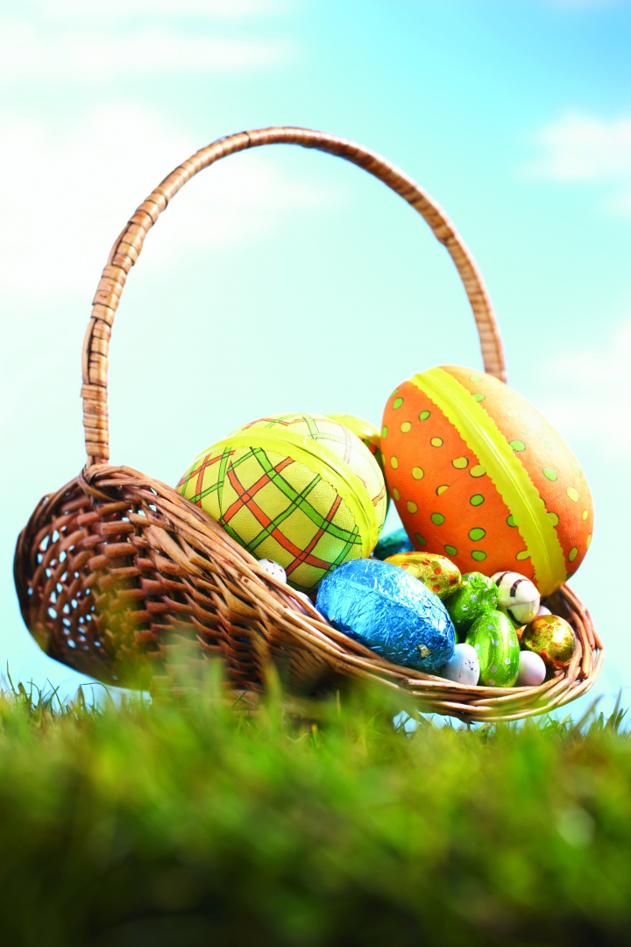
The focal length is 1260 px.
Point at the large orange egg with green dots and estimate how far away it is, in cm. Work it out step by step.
Location: (485, 477)
Edge pixels: (396, 388), (574, 570)
Size in pixels = sqrt((574 - 396)**2 + (570 - 388)**2) = 255 px
Real size ~ 14.1 cm
Depth = focal length * real size / size in pixels = 1260 * 14.1 / 255 = 69.7 cm
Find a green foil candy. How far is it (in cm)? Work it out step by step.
Location: (496, 649)
Edge pixels: (488, 612), (503, 687)
Size in pixels = sqrt((503 - 488)**2 + (687 - 612)**2) = 76 px
Real size ~ 3.8 cm
Depth = focal length * real size / size in pixels = 1260 * 3.8 / 76 = 63.0 cm
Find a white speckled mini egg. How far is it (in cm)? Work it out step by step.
Location: (516, 596)
Edge pixels: (502, 572), (530, 620)
Size in pixels = sqrt((530 - 502)**2 + (620 - 572)**2) = 56 px
Real size ~ 3.0 cm
Depth = focal length * real size / size in pixels = 1260 * 3.0 / 56 = 67.5 cm
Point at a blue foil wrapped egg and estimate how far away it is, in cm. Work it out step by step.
Location: (388, 613)
Edge pixels: (326, 576), (452, 652)
Size in pixels = sqrt((452 - 326)**2 + (652 - 576)**2) = 147 px
Real size ~ 6.9 cm
Depth = focal length * real size / size in pixels = 1260 * 6.9 / 147 = 59.1 cm
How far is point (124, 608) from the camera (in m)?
0.653
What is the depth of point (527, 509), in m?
0.687
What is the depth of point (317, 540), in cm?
62.9
